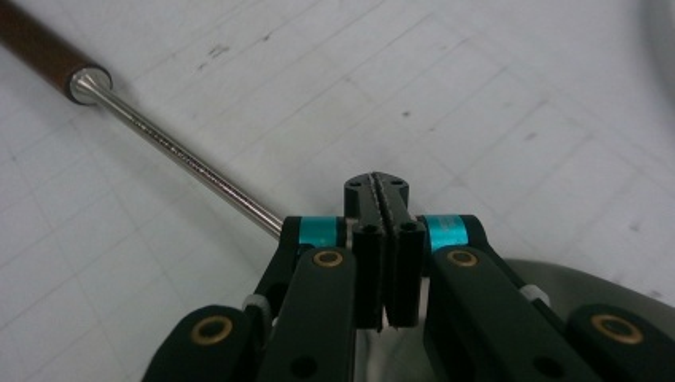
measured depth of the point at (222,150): 128 mm
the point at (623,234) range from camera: 108 mm
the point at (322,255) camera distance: 71 mm
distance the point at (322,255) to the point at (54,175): 119 mm
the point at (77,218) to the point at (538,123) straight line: 168 mm
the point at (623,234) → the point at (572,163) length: 27 mm
